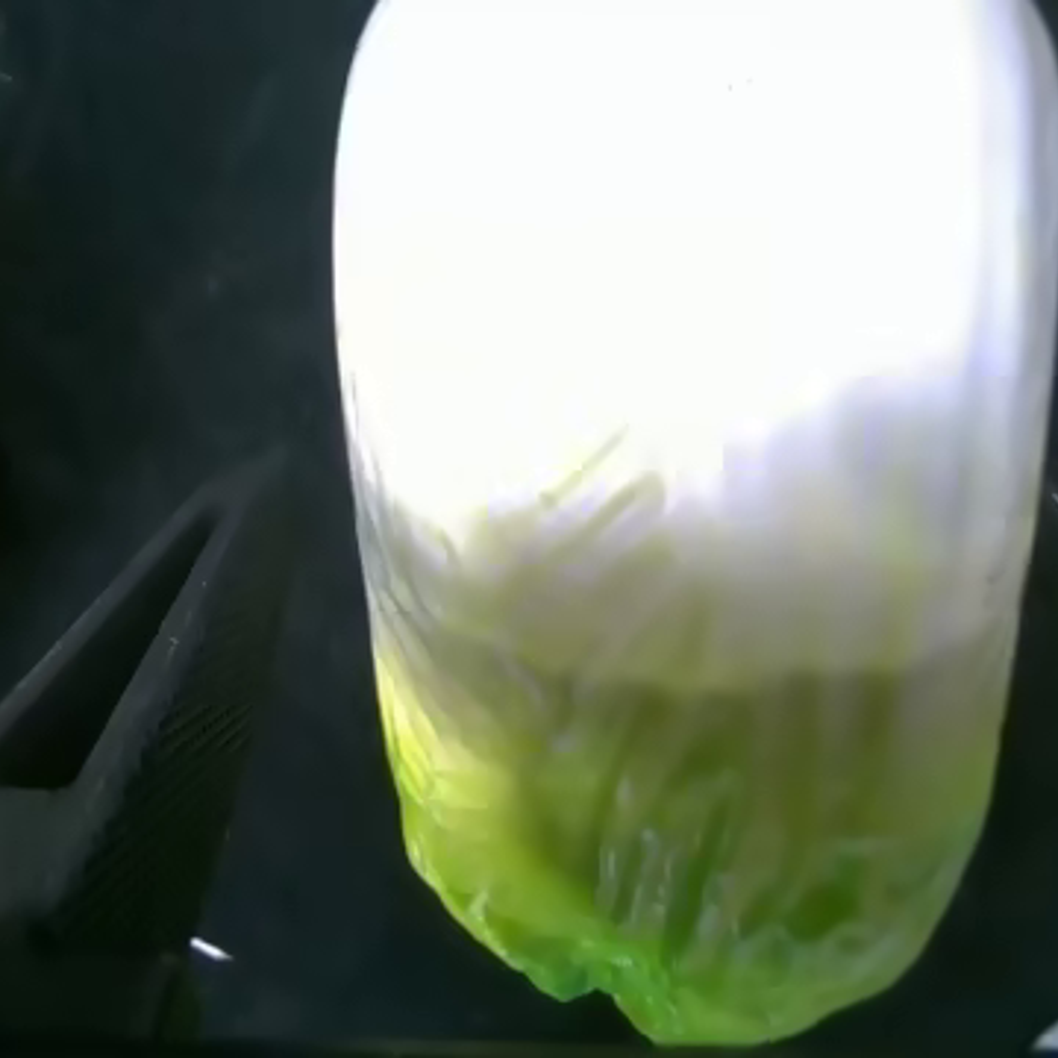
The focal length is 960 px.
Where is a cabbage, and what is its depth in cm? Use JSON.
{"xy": [695, 216], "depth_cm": 8.7}
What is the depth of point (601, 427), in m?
0.088
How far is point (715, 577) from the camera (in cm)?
8.8
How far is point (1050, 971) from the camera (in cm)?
20.3
